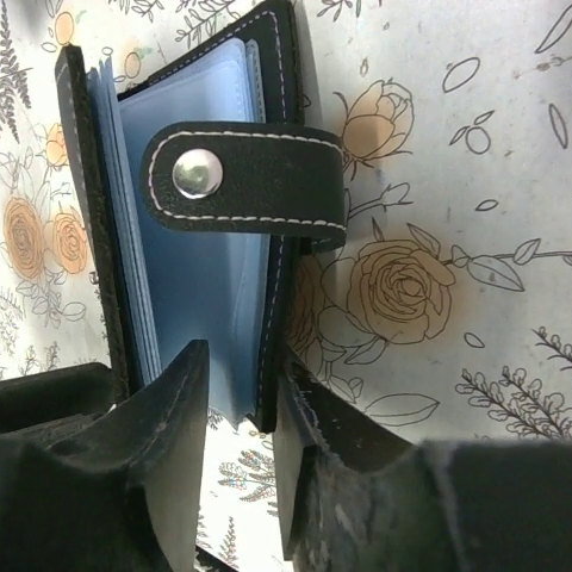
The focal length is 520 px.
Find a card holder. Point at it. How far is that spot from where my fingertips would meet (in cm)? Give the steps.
Where the fingertips would meet: at (239, 355), depth ≈ 14.9 cm
Card holder: at (206, 178), depth ≈ 10.7 cm
Forward = object depth - fingertip depth = 10.7 - 14.9 = -4.2 cm
Right of the fingertips ≈ -0.7 cm
Down from the fingertips ≈ -4.2 cm
Distance = √(forward² + right² + down²) = √((-4.2)² + (-0.7)² + (-4.2)²) = 6.0 cm
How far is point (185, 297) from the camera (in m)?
0.14
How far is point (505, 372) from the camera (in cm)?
11.1
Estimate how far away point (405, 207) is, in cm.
11.9
